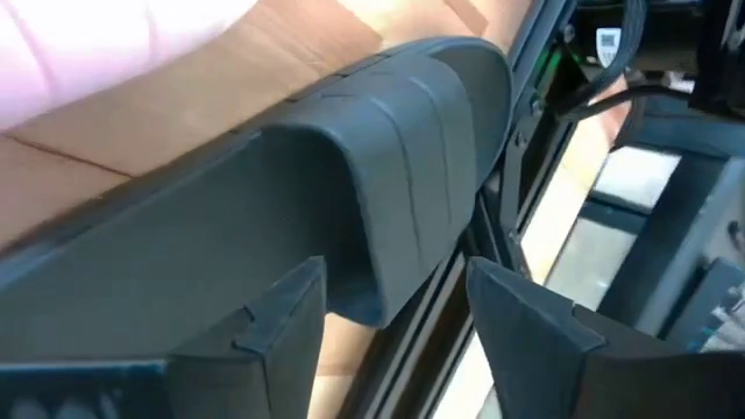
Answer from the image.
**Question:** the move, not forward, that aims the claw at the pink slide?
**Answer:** Left by 3.8 inches; up by 2.5 inches.

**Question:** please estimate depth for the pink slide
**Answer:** Approx. 4.3 inches.

